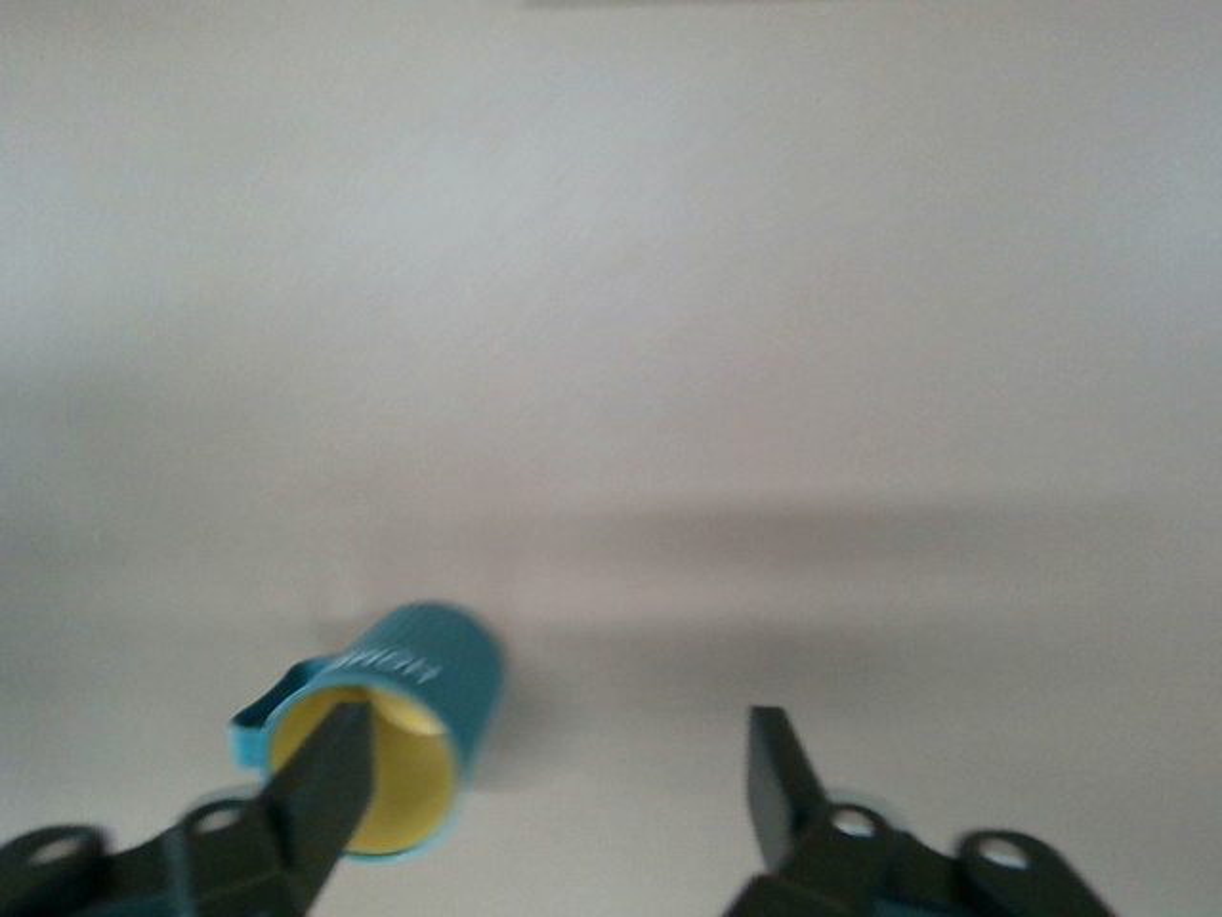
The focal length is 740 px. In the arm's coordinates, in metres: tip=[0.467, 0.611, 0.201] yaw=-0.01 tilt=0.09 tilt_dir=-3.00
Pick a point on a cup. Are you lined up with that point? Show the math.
Cup: pixel (422, 667)
Spot straight below the gripper: (626, 527)
Offset right in the picture: about -0.084 m
Offset up in the picture: about -0.047 m
Picture right, in the arm's axes = (cos(yaw), sin(yaw)) = (cos(-0.01), sin(-0.01)) = (1.000, -0.010)
Picture up, in the arm's axes = (-sin(yaw), cos(yaw)) = (0.010, 1.000)
Move = offset right * picture right + offset up * picture up = -0.084 * (1.000, -0.010) + (-0.047) * (0.010, 1.000) = (-0.084, -0.046) m
Target = tip + move = (0.467, 0.611) + (-0.084, -0.046) = (0.383, 0.565) m
Distance to move = sqrt((-0.084)^2 + (-0.046)^2) = 0.096 m
Lined up (within 0.02 m)? 0.096 >= 0.02, so no
